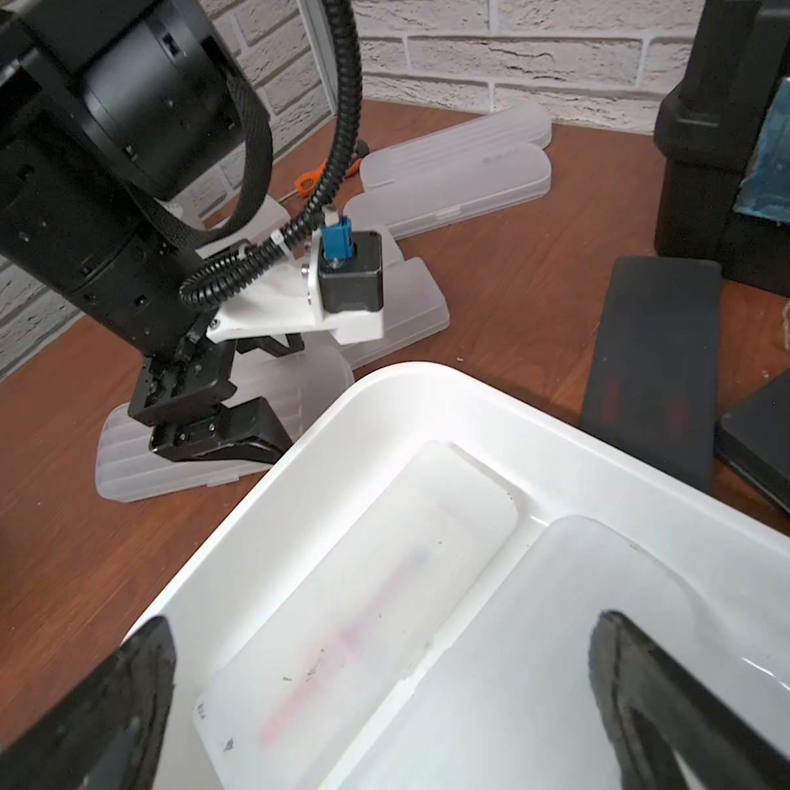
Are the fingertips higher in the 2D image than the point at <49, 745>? yep
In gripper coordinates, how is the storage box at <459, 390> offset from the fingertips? right 3.9 cm, down 2.5 cm, forward 16.3 cm
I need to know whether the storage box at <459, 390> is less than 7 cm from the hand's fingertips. nope
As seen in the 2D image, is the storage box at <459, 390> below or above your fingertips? above
